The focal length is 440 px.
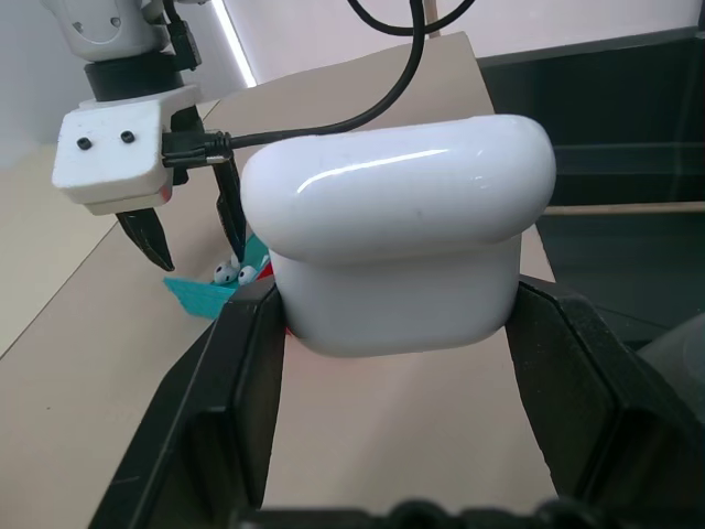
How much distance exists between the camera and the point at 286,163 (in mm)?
69

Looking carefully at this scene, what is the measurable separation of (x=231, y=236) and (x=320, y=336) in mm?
202

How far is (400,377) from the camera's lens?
199mm

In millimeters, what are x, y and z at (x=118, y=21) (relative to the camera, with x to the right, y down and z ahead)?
(-110, -115, 203)

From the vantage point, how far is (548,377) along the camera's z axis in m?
0.075

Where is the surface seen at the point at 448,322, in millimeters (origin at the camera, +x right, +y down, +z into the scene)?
(19, 11, 87)

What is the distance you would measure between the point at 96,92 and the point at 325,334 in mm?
208

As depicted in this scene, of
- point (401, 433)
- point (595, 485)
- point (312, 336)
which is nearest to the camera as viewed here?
point (595, 485)

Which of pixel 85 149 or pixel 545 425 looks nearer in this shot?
pixel 545 425

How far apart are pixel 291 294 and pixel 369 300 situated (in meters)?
0.015

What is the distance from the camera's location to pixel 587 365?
0.064 metres

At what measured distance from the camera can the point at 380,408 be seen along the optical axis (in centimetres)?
19.0

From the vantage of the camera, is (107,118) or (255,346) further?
(107,118)

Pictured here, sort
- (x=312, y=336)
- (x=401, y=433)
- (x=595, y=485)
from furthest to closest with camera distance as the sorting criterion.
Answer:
(x=401, y=433) > (x=312, y=336) > (x=595, y=485)

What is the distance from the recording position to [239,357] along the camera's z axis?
0.067 metres

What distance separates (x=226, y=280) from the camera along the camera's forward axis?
0.292m

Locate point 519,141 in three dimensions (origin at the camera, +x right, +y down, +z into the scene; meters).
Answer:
(0.026, -0.019, 0.068)

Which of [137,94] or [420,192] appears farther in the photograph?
[137,94]

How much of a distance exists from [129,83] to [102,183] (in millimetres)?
72

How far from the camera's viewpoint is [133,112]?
0.634 ft

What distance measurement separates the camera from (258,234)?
0.073 m

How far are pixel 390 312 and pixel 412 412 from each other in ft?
0.370
